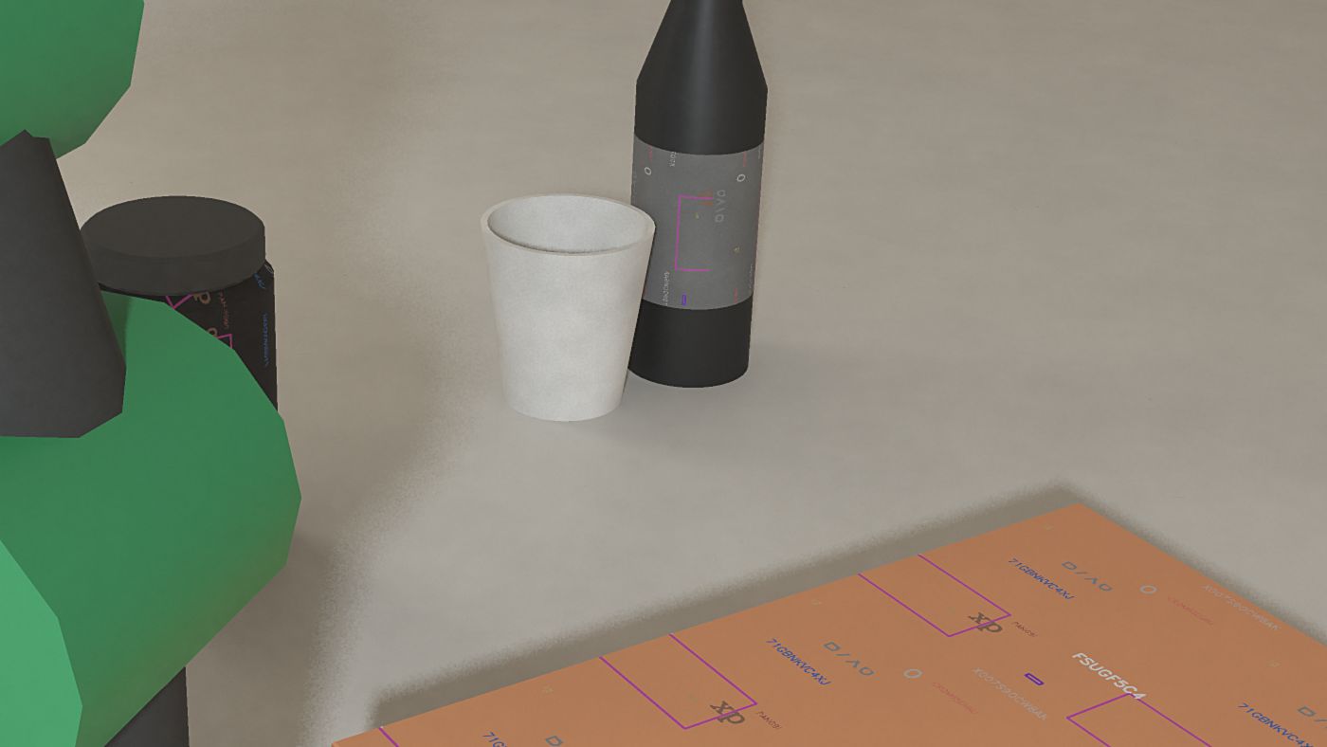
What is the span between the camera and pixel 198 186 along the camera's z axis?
1.256 meters

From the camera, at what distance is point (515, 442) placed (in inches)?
38.70

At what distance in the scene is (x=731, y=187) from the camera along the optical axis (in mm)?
1006

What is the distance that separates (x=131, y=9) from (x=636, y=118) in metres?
0.553

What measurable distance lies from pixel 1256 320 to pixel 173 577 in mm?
805

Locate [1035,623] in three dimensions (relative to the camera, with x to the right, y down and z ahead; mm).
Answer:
(125, 84, 750)

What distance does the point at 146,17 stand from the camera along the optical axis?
1.557 m

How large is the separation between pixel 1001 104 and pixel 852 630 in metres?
0.792

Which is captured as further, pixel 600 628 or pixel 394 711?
pixel 600 628

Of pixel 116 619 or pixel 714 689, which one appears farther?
pixel 714 689

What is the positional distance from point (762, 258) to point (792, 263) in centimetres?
1.7

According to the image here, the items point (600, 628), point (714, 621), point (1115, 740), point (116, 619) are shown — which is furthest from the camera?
point (600, 628)

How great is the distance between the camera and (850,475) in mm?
970

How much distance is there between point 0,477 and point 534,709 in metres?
0.283

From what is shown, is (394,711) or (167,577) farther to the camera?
(394,711)

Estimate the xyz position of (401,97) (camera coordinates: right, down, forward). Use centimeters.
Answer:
(-16.7, -17.6, 142.2)

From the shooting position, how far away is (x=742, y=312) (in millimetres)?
1041

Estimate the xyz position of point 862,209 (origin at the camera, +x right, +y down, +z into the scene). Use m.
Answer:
(0.114, -0.094, 1.275)

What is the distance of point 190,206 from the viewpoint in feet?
2.782

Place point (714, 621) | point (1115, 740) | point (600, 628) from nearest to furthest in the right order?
point (1115, 740)
point (714, 621)
point (600, 628)

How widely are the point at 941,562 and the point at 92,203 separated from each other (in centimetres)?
62.3

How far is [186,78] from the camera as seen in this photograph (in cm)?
143.6

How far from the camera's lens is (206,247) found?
31.90 inches
